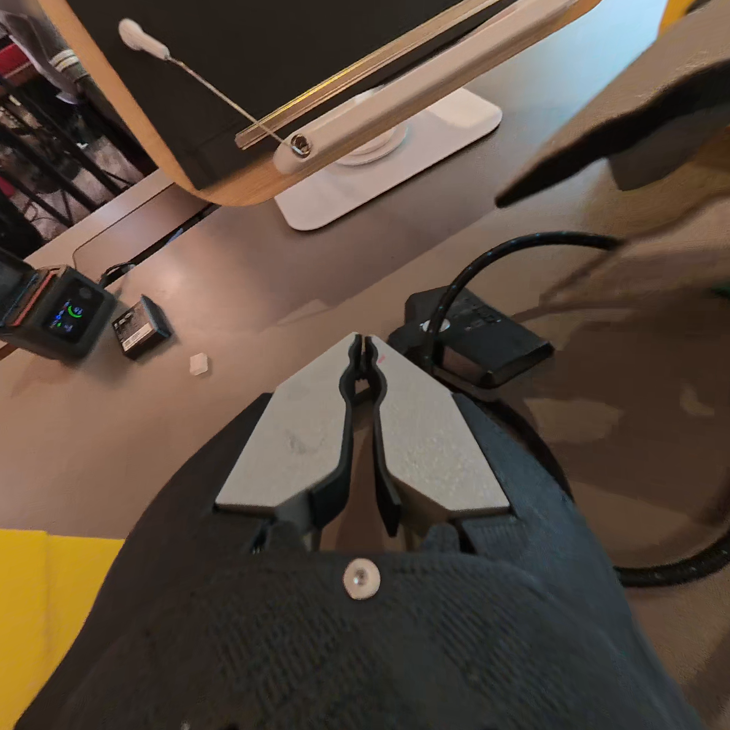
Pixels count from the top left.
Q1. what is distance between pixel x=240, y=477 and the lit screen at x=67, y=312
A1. Around 31.8 cm

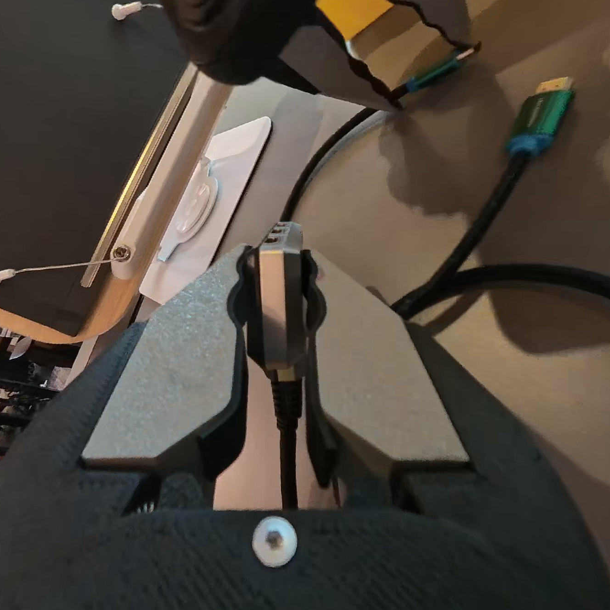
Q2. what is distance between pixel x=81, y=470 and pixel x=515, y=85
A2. Around 24.1 cm

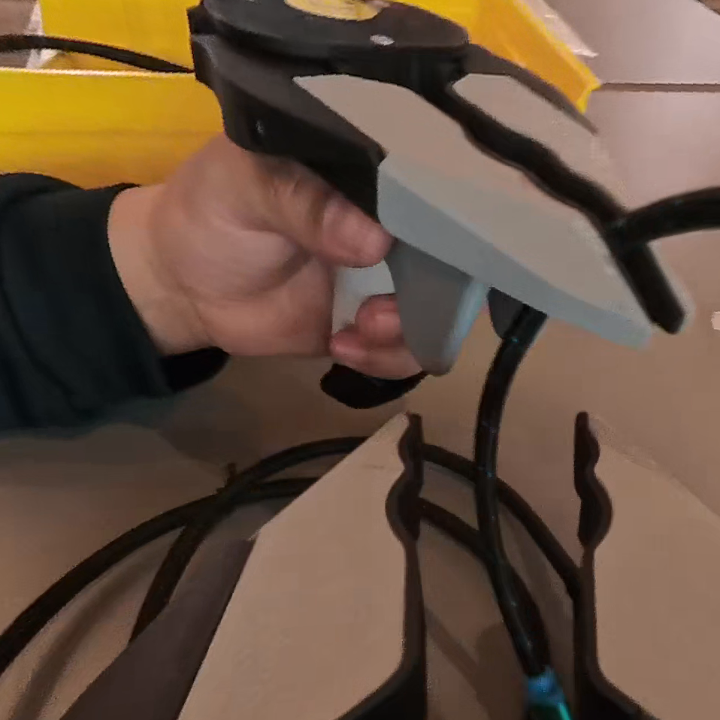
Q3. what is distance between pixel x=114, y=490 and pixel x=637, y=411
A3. Around 23.9 cm

